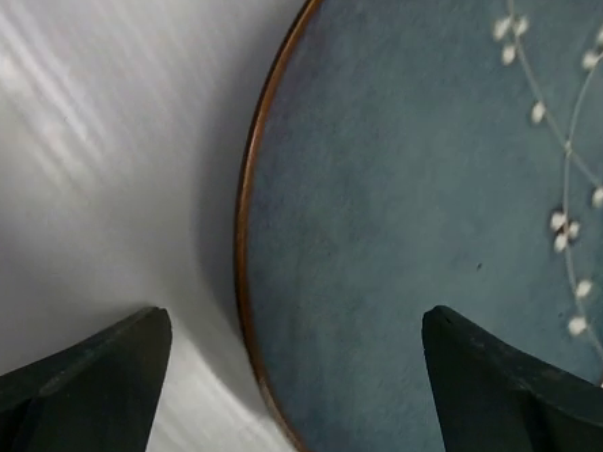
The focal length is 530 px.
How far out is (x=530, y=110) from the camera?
0.668 feet

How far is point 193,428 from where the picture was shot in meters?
0.16

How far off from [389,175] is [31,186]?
10.4 centimetres

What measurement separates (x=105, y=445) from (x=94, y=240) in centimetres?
5.1

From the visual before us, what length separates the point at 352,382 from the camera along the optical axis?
0.17 metres

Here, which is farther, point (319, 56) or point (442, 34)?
point (442, 34)

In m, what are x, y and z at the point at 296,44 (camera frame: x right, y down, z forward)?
(-0.001, -0.045, 0.134)

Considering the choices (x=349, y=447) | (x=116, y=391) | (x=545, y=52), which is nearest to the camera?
(x=116, y=391)

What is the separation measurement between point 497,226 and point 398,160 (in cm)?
5.8

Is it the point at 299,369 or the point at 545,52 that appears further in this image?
the point at 545,52

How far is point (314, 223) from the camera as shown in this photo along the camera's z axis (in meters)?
0.16

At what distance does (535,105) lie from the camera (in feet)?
0.67

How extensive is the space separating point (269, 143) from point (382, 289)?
2.71 inches

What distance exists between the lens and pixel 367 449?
6.65 inches

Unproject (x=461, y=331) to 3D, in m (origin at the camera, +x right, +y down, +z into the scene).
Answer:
(0.036, 0.024, 0.119)

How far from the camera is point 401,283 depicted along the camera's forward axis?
0.18m

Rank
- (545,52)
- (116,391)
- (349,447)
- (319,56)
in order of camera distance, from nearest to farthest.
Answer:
(116,391) → (319,56) → (349,447) → (545,52)

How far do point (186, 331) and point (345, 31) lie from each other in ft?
0.31

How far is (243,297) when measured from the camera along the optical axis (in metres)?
0.14

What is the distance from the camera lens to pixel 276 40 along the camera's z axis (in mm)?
154

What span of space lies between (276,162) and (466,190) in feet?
0.28

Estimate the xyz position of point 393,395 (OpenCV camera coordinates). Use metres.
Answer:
(0.032, 0.060, 0.183)

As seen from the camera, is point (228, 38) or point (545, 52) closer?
point (228, 38)
